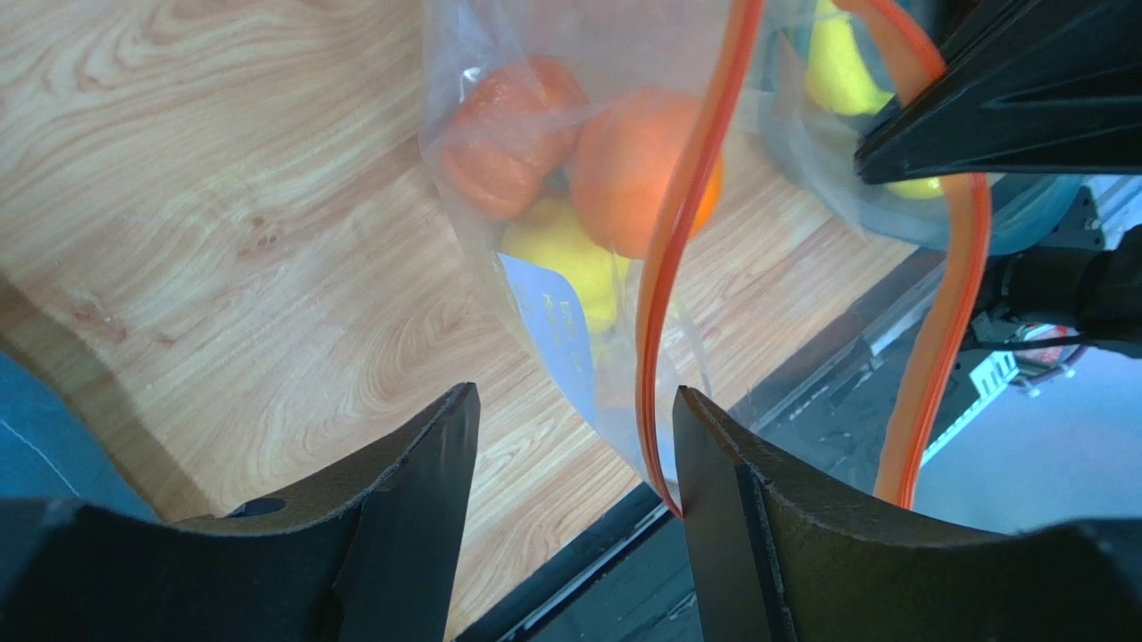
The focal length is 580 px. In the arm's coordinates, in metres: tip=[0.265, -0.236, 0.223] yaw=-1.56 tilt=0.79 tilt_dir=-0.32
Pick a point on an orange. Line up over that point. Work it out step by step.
Orange: pixel (509, 135)
Going straight down, the gripper lands at: (469, 309)
Offset right in the picture ≈ 0.019 m
Offset up in the picture ≈ 0.097 m
Picture right, in the arm's axes = (cos(yaw), sin(yaw)) = (cos(-1.56), sin(-1.56)) = (0.011, -1.000)
Picture up, in the arm's axes = (-sin(yaw), cos(yaw)) = (1.000, 0.011)
Move = offset right * picture right + offset up * picture up = 0.019 * (0.011, -1.000) + 0.097 * (1.000, 0.011) = (0.097, -0.018) m
Target = tip + move = (0.265, -0.236) + (0.097, -0.018) = (0.362, -0.254) m
Length of the move = sqrt(0.097^2 + (-0.018)^2) = 0.099 m
Lined up before moving (within 0.02 m)? 0.099 >= 0.02, so no
